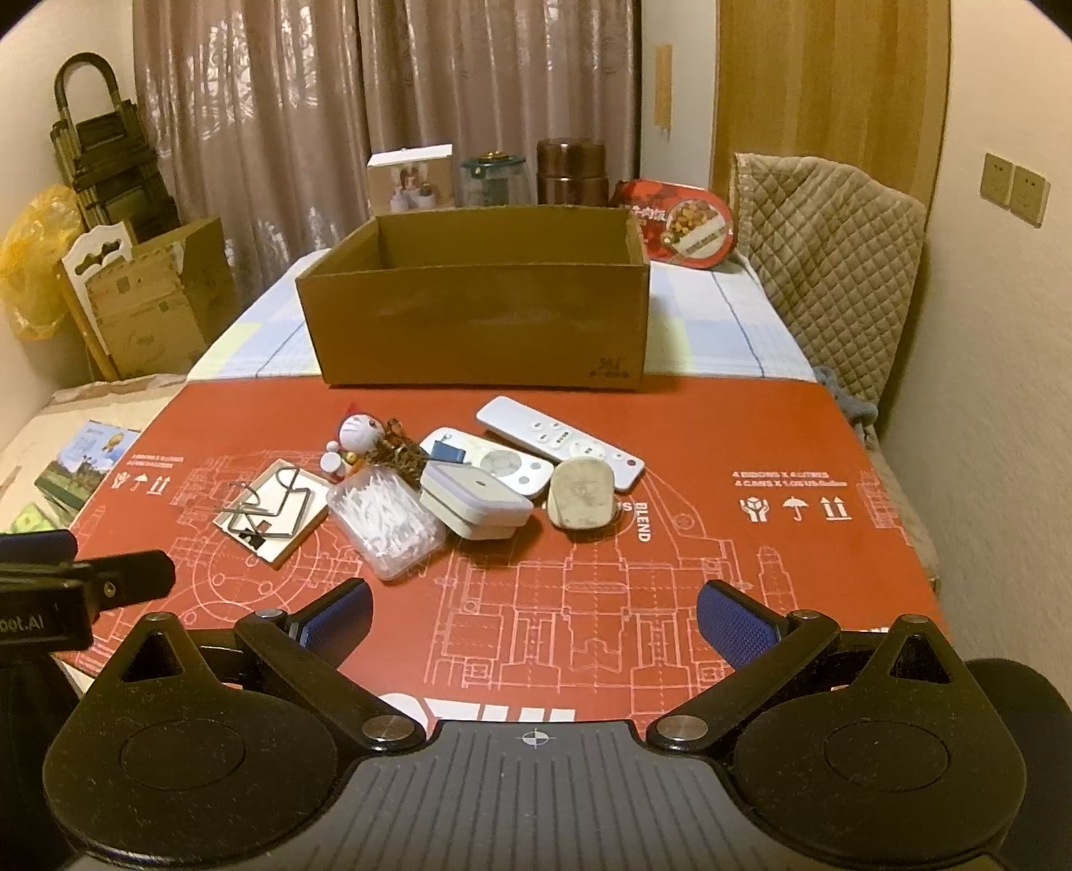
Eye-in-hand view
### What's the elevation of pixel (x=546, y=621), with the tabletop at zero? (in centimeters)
0.0

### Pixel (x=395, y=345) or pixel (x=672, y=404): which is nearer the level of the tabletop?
pixel (x=672, y=404)

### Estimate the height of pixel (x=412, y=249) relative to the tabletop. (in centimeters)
8.0

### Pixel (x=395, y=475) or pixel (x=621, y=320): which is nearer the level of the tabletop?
pixel (x=395, y=475)

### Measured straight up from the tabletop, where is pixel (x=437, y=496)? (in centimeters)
4.7

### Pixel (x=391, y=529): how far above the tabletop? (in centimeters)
2.3

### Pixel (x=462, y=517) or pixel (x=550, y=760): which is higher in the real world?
pixel (x=550, y=760)

